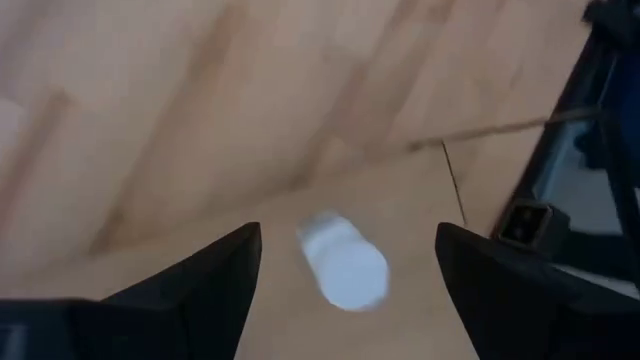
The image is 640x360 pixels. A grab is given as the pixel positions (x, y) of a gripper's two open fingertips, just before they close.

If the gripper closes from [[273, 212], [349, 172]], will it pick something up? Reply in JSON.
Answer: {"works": false, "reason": "misses"}

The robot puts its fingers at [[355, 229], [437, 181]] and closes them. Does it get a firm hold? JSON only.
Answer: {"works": false, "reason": "finger_hits_object"}

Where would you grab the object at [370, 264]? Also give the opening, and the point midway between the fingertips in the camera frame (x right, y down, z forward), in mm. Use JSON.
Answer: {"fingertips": [[302, 290], [374, 227]], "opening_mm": 60, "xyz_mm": [11, 48, 204]}

